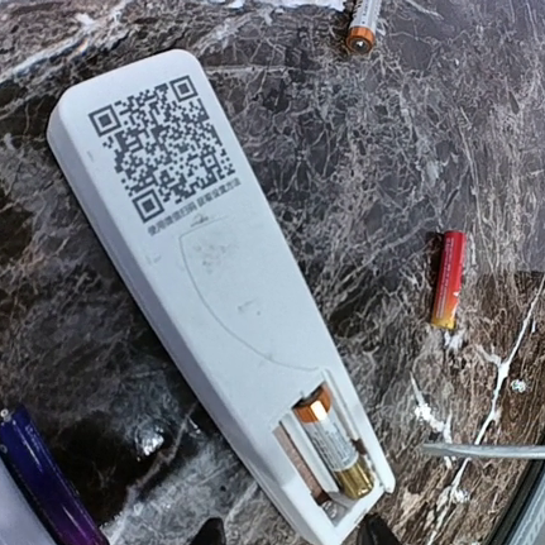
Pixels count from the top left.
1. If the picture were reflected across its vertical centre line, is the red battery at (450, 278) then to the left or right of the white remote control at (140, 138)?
left
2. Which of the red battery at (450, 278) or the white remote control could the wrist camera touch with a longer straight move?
the red battery
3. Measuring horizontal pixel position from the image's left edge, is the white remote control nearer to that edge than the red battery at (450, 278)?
yes
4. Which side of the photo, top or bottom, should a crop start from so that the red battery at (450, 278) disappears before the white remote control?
bottom
